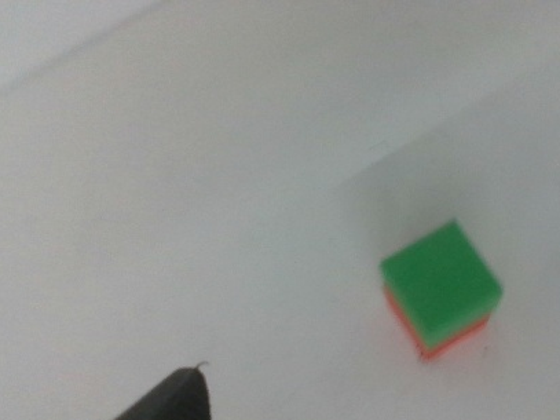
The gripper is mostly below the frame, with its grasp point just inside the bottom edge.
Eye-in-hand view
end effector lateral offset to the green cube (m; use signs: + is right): 0.035
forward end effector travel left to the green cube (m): 0.200
